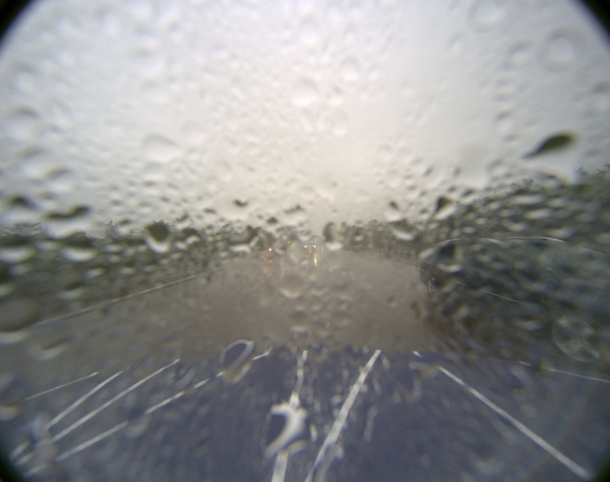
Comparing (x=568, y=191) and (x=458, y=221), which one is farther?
(x=458, y=221)

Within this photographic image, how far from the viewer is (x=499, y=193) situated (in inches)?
1311

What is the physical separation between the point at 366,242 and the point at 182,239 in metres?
23.4

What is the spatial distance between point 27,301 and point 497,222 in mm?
44977

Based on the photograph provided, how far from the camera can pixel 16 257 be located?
50.8 feet

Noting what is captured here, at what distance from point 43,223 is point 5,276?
128ft

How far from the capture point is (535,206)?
27.3 meters

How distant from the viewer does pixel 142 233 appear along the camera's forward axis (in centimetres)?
3216

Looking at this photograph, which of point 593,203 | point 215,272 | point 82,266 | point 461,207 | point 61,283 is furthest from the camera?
point 461,207

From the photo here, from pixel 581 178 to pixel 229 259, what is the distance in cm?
4513

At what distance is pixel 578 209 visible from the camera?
26.0 m

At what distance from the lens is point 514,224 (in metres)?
29.2

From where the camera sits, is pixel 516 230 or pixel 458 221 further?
pixel 458 221

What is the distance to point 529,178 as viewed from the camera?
97.9 feet

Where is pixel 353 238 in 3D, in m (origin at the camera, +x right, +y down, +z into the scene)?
(7.93, -0.85, 35.62)

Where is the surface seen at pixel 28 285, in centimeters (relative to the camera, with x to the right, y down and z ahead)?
(-953, 145, 735)

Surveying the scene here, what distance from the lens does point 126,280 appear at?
11.0 metres

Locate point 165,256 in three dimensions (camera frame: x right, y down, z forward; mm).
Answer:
(-9512, 907, 14499)

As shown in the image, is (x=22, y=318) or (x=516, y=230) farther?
(x=516, y=230)

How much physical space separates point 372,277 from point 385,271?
0.62 metres

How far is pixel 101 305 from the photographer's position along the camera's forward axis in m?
6.46

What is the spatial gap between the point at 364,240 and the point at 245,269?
25.8 m

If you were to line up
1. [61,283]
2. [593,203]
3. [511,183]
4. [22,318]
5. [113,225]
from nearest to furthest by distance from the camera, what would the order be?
[22,318] < [61,283] < [593,203] < [511,183] < [113,225]
